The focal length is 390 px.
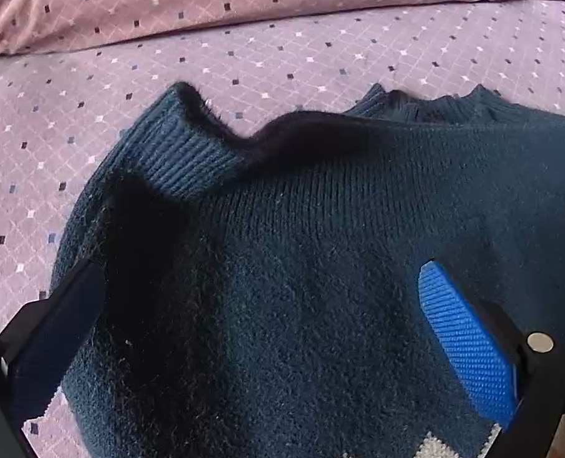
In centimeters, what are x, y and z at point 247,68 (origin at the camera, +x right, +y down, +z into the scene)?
(-3.4, -15.8, 35.9)

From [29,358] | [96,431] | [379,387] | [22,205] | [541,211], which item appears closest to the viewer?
[29,358]

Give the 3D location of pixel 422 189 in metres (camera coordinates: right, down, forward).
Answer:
(0.087, -0.022, 0.231)

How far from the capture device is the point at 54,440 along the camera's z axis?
190 millimetres

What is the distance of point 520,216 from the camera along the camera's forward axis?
0.218m

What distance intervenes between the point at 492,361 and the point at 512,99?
360 mm

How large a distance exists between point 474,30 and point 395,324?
1.336ft

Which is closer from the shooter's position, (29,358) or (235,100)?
(29,358)

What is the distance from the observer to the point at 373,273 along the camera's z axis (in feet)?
0.673

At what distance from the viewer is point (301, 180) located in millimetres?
225

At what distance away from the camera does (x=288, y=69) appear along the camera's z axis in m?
0.358

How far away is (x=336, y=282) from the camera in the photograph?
200 mm

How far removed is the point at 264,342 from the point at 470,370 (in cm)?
11.2

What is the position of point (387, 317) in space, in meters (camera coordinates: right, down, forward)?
(0.054, 0.047, 0.193)

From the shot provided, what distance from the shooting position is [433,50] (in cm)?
37.3

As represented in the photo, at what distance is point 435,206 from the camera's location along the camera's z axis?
0.744 feet

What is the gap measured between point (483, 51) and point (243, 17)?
11.29 inches

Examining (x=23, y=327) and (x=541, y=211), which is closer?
(x=23, y=327)

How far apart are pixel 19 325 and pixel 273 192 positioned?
6.37 inches

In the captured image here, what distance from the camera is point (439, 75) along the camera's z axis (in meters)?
0.351

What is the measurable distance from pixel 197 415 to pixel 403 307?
0.116 meters

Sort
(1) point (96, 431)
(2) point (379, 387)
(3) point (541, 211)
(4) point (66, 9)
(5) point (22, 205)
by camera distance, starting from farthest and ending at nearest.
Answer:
(4) point (66, 9), (5) point (22, 205), (3) point (541, 211), (2) point (379, 387), (1) point (96, 431)

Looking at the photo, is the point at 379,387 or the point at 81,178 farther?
the point at 81,178
